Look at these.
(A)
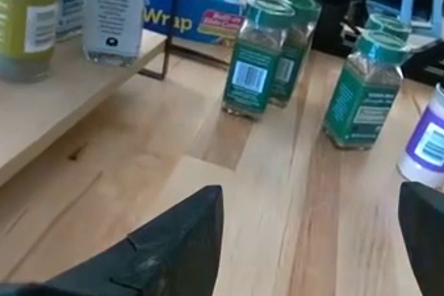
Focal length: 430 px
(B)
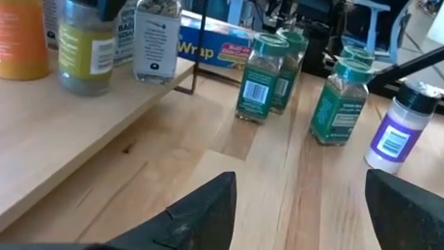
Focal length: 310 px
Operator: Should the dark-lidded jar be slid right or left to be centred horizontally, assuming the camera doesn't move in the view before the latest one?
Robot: left
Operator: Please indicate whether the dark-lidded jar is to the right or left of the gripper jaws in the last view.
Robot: right
